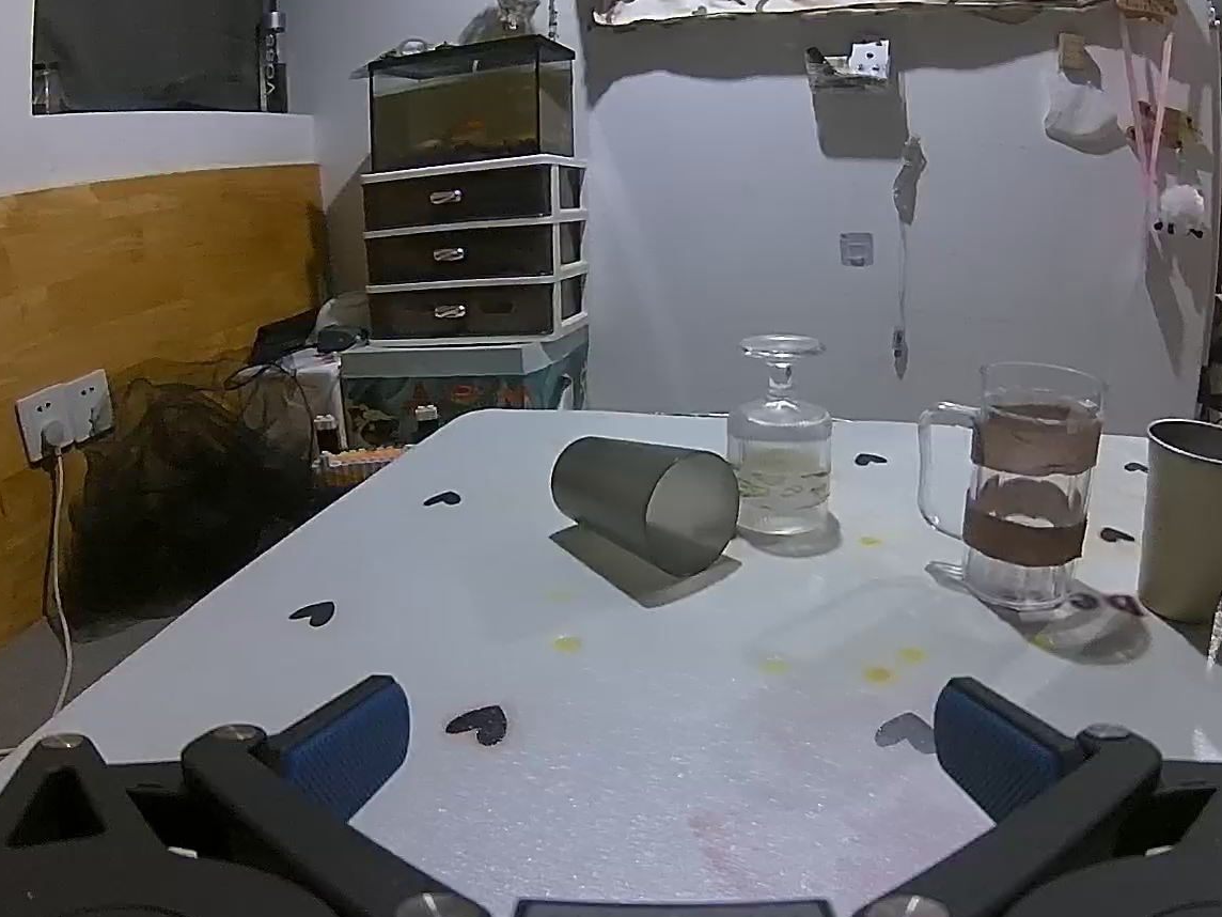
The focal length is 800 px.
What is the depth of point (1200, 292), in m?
1.145
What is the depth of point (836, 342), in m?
1.328
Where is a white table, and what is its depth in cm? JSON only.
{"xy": [653, 744], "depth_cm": 33.1}
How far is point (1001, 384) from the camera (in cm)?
42.6
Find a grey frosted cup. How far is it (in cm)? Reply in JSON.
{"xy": [646, 503], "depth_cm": 44.4}
